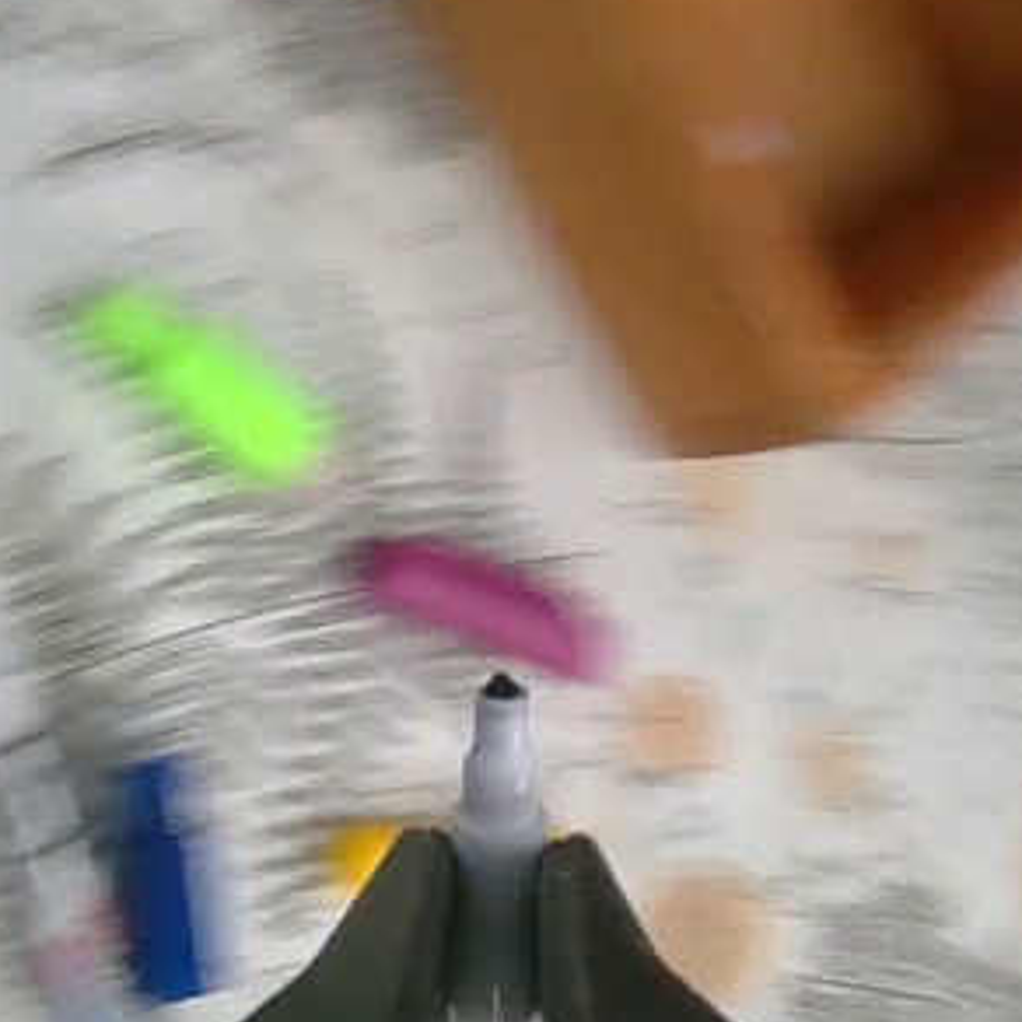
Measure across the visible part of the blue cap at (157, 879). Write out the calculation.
Real span ≈ 3.3 cm
Edge pixels: (149, 761), (166, 1002)
Span in the image = √((166 - 149)² + (1002 - 761)²) = 242 px
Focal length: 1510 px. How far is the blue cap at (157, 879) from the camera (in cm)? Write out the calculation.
Depth = focal length × real span / span in the image = 1510 × 3.3 / 242 = 20.6 cm
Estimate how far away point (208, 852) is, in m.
0.216
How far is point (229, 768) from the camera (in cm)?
22.0
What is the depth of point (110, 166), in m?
0.207
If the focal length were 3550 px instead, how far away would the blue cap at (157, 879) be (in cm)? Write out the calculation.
Depth = focal length × real span / span in the image = 3550 × 3.3 / 242 = 48.4 cm
